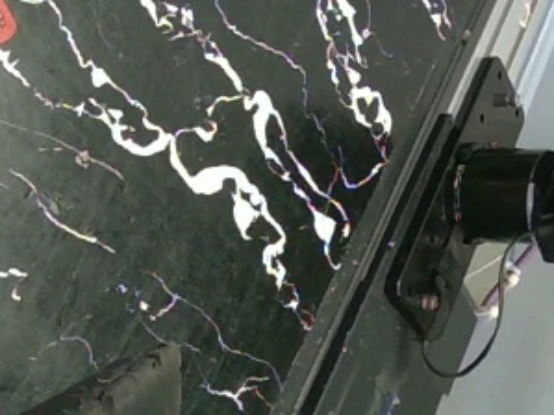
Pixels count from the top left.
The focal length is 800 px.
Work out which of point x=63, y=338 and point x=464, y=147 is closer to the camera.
point x=63, y=338
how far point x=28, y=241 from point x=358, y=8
23.1 cm
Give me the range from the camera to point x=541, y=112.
63.6 cm
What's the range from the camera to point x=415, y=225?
49.4 cm
